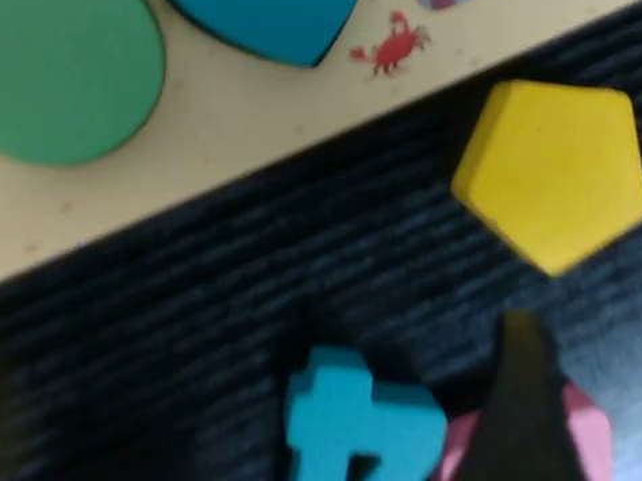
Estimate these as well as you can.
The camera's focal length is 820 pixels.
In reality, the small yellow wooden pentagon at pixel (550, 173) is 3.3 cm wide.
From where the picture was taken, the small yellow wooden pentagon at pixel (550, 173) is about 13.8 cm away.
